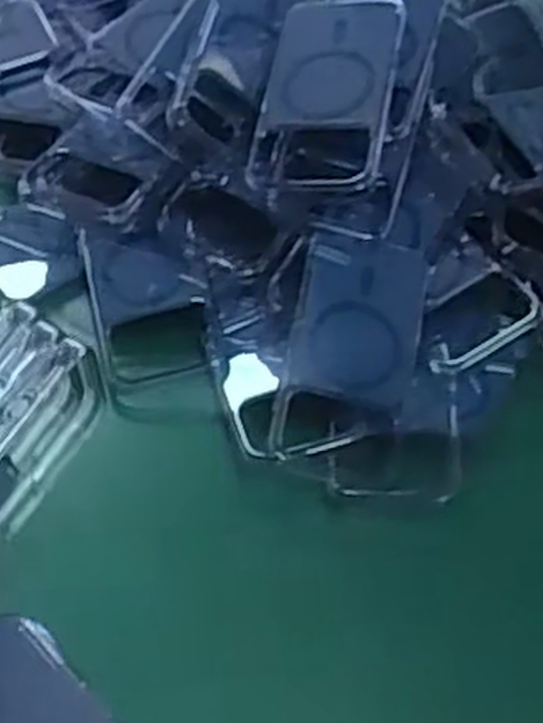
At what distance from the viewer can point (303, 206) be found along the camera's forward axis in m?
0.64

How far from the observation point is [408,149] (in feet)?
2.11

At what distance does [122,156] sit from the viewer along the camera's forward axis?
0.65 m

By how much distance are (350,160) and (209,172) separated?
0.08 metres

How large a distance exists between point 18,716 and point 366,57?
445mm

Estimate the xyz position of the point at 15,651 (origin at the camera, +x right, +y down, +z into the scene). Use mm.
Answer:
(-98, 111, 380)

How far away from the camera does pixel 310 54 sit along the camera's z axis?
2.152 feet

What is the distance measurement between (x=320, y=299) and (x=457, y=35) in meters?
0.23

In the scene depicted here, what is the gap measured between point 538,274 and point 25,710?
0.43 meters

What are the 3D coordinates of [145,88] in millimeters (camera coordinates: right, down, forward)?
(-79, -165, 652)

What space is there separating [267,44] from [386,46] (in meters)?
0.07

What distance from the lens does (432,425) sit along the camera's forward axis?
62.8cm

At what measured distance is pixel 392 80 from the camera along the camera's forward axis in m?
0.65

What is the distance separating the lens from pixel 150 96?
2.149 feet

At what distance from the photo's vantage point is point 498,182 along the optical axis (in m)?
0.65

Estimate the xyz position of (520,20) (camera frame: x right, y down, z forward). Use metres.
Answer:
(0.173, -0.237, 0.794)

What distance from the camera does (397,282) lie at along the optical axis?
0.64 meters
